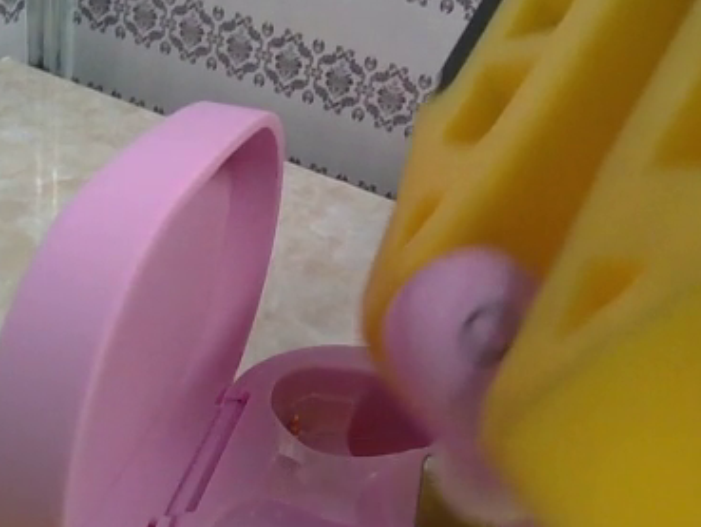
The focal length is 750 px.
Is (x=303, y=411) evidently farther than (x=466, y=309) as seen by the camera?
Yes

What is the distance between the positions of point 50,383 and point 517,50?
5.5cm

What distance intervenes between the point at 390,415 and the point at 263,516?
0.098 ft

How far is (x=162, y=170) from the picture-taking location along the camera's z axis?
0.066 meters

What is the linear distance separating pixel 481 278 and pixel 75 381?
33mm

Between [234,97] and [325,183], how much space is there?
18.1 cm

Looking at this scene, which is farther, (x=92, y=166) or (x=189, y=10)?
(x=189, y=10)

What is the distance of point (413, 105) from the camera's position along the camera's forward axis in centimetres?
78.0

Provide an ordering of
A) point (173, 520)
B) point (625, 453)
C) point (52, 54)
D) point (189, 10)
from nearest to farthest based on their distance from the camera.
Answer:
point (625, 453)
point (173, 520)
point (189, 10)
point (52, 54)

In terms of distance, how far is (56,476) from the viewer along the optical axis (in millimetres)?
51

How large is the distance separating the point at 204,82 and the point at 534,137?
83.2 centimetres

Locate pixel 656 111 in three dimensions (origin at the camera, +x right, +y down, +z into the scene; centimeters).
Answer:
(2.2, -1.1, 5.4)

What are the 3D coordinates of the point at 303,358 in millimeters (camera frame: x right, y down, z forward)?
(-6, 13, 102)

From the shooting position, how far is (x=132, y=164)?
65 mm

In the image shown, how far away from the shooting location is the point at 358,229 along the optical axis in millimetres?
682

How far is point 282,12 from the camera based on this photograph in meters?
0.788

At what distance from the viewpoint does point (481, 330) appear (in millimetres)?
60

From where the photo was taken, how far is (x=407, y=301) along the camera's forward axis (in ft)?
0.210

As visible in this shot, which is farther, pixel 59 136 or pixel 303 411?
pixel 59 136

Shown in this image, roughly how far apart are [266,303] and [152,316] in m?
0.475

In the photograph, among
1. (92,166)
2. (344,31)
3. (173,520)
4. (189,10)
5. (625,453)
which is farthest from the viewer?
(189,10)

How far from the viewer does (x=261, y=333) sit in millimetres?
523

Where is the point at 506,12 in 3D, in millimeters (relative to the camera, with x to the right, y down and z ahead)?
(17, -28, 83)
